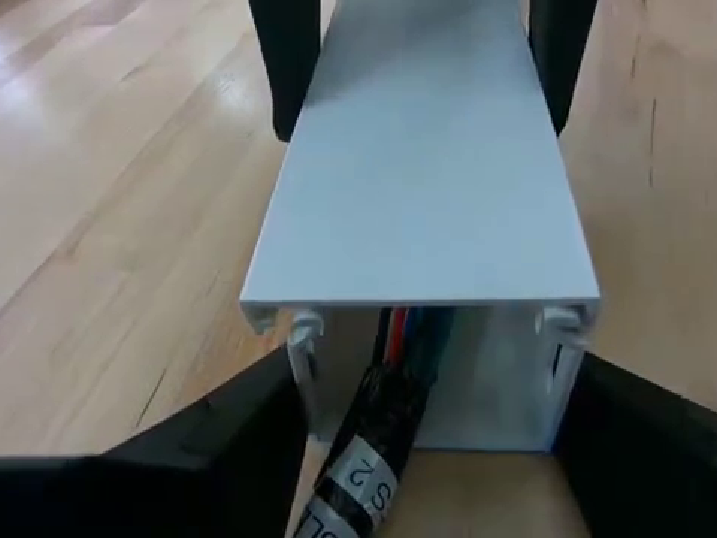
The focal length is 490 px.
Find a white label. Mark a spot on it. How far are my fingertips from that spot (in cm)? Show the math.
Where the fingertips would meet: at (426, 358), depth: about 11.0 cm
White label: at (363, 475), depth: about 9.0 cm
Ahead = object depth - fingertip depth = 9.0 - 11.0 = -2.0 cm
Right of the fingertips: about -1.4 cm
Down from the fingertips: about 1.9 cm
Distance = sqrt(ahead^2 + right^2 + down^2) = sqrt((-2.0)^2 + (-1.4)^2 + 1.9^2) = 3.1 cm
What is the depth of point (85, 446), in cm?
12.3
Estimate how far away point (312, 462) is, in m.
0.107
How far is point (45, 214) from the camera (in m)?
0.187
